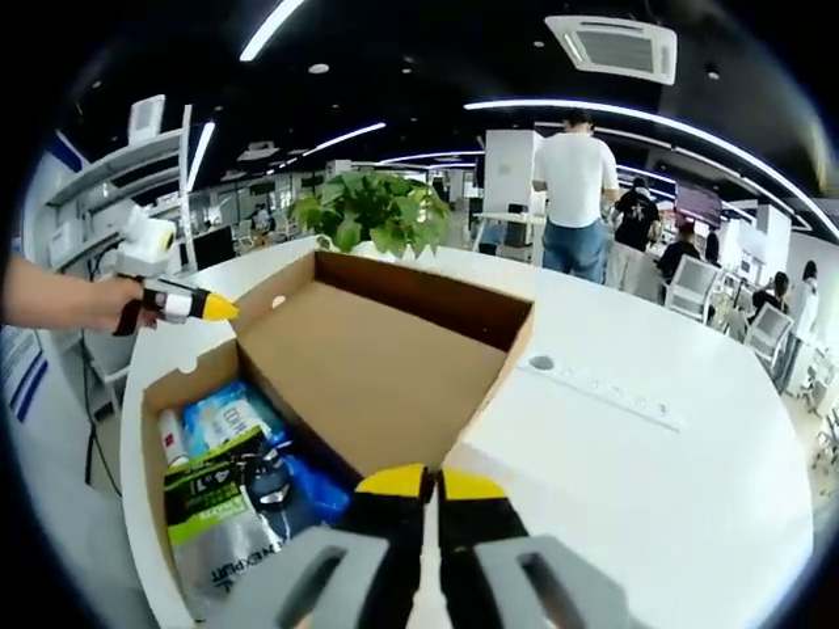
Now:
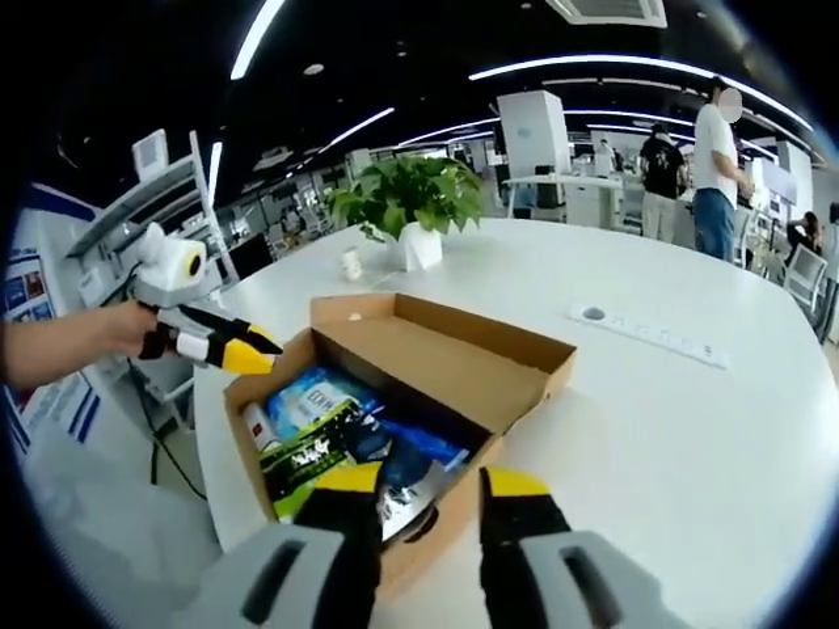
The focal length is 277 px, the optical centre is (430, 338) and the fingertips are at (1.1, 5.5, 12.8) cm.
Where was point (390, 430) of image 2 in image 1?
[291, 472]
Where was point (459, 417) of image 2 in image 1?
[354, 474]
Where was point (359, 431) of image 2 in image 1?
[260, 467]
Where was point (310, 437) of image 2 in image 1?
[213, 460]
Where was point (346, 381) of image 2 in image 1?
[263, 404]
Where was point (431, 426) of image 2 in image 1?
[335, 476]
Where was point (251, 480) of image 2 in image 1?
[149, 497]
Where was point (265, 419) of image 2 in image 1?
[178, 430]
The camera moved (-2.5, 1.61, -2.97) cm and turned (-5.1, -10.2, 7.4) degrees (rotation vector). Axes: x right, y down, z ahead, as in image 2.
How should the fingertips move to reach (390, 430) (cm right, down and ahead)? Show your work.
Match in image 1: (291, 472)
Lens distortion: too large to triangulate
Depth ≈ 22.1 cm
Right of the camera ≈ -3.3 cm
Down from the camera ≈ 7.7 cm
Offset = (right, down, depth) − fingertips = (-3.3, 7.7, 22.1) − (1.1, 5.5, 12.8) = (-4.4, 2.2, 9.3) cm
Between the fingers? no
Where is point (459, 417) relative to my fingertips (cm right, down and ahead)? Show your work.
Match in image 1: (354, 474)
Lens distortion: too large to triangulate
Depth ≈ 19.0 cm
Right of the camera ≈ 2.0 cm
Down from the camera ≈ 5.6 cm
Offset = (right, down, depth) − fingertips = (2.0, 5.6, 19.0) − (1.1, 5.5, 12.8) = (0.9, 0.1, 6.2) cm
Between the fingers? no
